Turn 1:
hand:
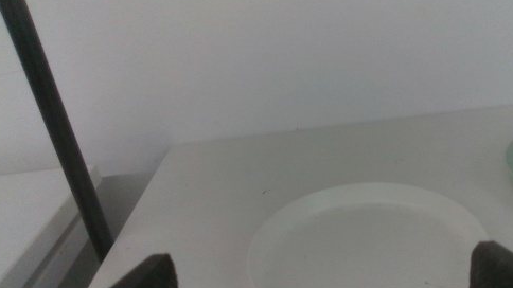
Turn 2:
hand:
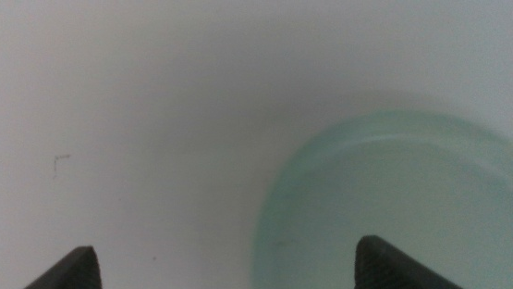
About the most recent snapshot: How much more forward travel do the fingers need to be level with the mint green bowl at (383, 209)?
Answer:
94 millimetres from the fingertips.
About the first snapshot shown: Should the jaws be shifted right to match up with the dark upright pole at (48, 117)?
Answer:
no
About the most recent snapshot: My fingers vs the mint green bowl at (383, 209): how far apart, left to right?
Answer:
Roughly 82 millimetres right for the mint green bowl at (383, 209).
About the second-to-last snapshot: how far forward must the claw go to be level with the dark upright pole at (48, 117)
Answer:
Roughly 270 millimetres ahead of the tips.
